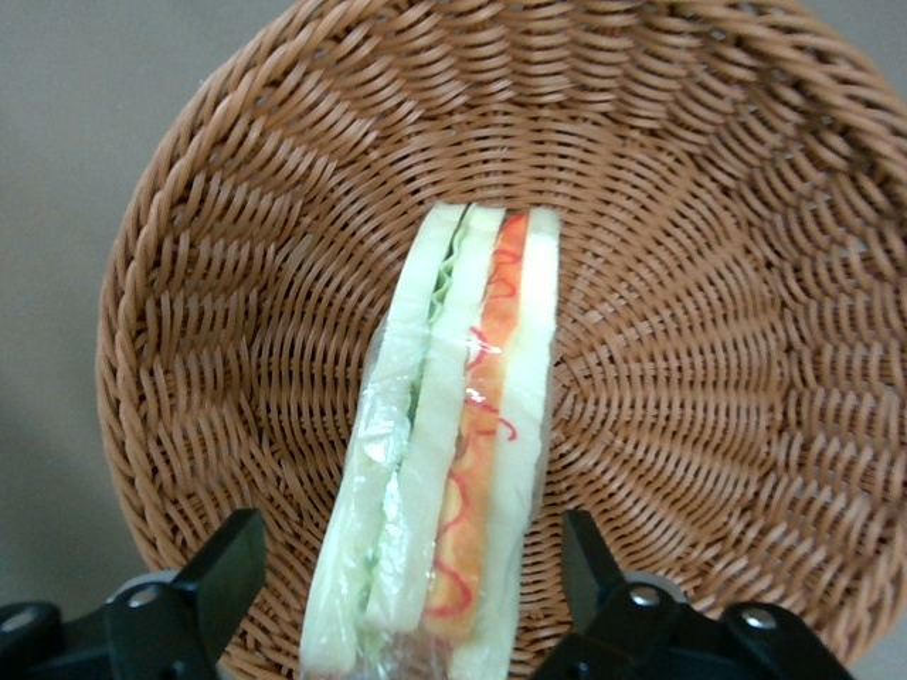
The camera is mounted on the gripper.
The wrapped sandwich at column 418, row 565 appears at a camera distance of 5 inches.
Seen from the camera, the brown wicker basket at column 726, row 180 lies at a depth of 8 inches.
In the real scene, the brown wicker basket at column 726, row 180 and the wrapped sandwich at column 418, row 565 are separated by 7 inches, point to point.
